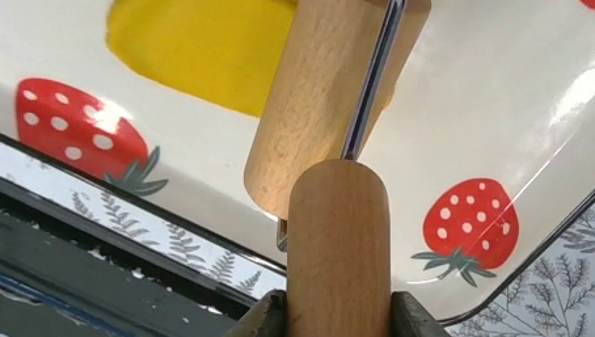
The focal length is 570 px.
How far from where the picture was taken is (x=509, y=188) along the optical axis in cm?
26.0

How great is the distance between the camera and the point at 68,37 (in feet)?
0.881

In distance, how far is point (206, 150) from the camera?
285 millimetres

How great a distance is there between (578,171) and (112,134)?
0.733ft

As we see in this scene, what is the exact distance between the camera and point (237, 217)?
0.997 feet

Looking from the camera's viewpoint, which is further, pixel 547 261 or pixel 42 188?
pixel 42 188

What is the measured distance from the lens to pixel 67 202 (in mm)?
329

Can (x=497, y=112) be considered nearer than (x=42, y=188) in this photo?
Yes

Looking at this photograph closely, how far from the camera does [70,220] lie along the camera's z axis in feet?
1.105

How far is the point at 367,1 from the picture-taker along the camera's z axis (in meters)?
0.172

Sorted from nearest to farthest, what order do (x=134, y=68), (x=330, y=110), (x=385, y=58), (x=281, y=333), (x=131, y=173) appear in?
(x=281, y=333), (x=385, y=58), (x=330, y=110), (x=134, y=68), (x=131, y=173)

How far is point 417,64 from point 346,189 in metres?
0.110

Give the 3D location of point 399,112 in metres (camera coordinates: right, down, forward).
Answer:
(0.045, -0.025, 0.253)

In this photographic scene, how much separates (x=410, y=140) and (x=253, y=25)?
8.5 centimetres

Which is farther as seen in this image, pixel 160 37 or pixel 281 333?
pixel 160 37

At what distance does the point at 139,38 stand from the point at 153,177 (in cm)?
7.4

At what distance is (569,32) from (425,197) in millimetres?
97

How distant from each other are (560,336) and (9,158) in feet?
1.052

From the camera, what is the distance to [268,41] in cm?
24.5

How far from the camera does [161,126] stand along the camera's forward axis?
284mm

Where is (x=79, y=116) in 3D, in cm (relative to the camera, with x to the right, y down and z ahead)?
(-10.6, -2.5, 29.0)

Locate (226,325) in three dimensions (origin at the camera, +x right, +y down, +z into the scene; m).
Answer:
(-0.045, 0.101, 0.358)

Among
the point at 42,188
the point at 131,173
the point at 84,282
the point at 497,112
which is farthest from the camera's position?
the point at 84,282
